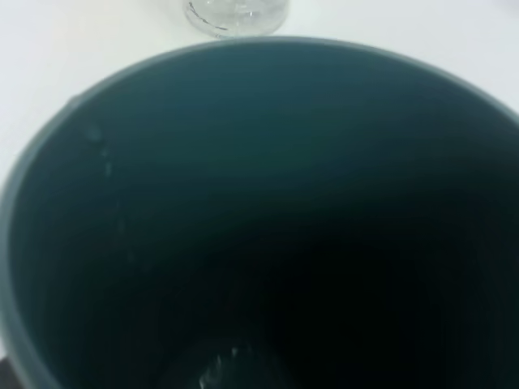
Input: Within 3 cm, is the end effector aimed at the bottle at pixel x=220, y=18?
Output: No
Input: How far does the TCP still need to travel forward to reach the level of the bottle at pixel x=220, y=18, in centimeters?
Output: Approximately 20.7 cm
